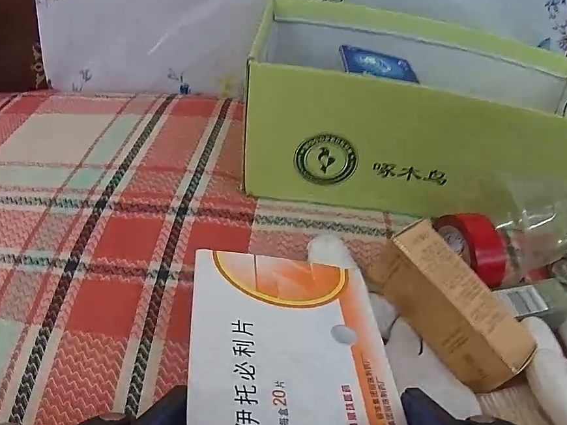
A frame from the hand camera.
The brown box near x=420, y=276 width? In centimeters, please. 3.7cm
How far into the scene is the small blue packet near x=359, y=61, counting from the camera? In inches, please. 12.7in
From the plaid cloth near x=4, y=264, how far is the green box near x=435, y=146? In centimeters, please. 24.8cm
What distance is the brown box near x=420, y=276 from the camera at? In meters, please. 0.203m
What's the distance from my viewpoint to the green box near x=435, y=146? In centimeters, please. 25.9cm
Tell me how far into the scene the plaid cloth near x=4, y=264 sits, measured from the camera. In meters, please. 0.229m
